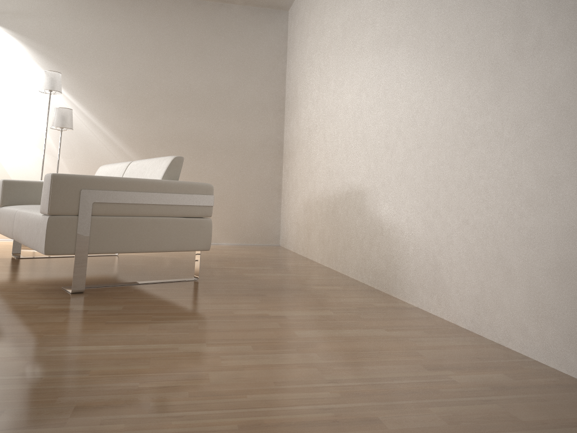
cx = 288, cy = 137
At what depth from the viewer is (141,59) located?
555cm

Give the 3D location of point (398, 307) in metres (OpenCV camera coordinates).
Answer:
(0.52, 0.81, 2.35)

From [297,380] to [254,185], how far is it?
4.35m

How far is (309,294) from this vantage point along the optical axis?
8.55 feet

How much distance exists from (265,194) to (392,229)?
3.07 m

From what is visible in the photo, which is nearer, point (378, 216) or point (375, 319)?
point (375, 319)

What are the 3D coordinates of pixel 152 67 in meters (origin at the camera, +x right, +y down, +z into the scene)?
(-1.53, -0.79, 5.57)

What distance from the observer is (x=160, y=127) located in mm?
5504

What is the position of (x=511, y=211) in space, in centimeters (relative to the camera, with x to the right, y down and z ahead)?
(79, 26, 175)

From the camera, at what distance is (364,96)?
3268 millimetres

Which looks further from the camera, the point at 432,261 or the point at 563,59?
the point at 432,261

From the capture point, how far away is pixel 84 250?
2.44 metres

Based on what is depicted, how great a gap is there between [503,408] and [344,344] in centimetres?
60

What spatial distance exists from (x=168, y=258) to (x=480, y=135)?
285 centimetres

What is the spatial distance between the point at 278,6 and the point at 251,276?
12.0ft

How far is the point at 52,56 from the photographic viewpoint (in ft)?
17.6

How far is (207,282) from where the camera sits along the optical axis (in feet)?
9.42

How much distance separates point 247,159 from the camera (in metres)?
5.67

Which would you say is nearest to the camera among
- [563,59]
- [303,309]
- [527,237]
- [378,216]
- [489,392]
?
[489,392]

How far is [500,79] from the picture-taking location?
73.1 inches

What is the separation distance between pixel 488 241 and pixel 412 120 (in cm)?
84

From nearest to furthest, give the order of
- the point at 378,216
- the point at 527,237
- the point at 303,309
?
the point at 527,237 < the point at 303,309 < the point at 378,216

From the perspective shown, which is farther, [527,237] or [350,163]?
[350,163]
